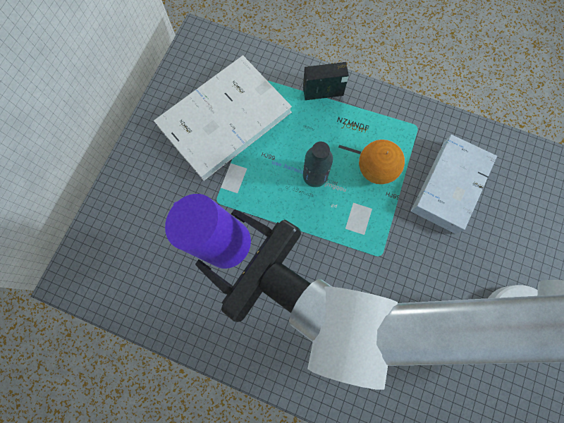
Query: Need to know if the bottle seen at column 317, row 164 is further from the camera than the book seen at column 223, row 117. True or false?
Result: False
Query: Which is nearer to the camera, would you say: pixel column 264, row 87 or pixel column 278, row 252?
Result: Pixel column 278, row 252
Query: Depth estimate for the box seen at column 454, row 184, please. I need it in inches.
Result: 29.2 inches
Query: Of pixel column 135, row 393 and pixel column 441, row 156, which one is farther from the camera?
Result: Pixel column 135, row 393
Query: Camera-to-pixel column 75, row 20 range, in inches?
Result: 27.0 inches
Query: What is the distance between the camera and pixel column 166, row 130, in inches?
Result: 31.1 inches
